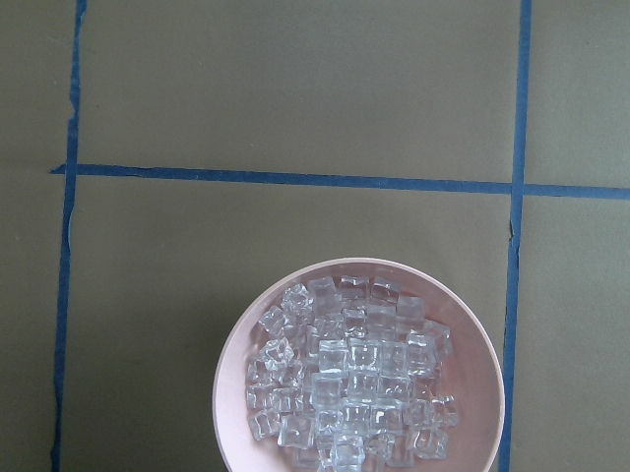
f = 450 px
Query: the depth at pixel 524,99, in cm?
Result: 40.9
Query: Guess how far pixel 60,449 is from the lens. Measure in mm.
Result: 413
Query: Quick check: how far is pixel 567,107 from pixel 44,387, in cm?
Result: 53.7
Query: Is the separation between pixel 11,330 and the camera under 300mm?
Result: Nope
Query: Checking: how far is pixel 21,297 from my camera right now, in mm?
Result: 414
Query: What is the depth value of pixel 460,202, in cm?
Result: 41.0
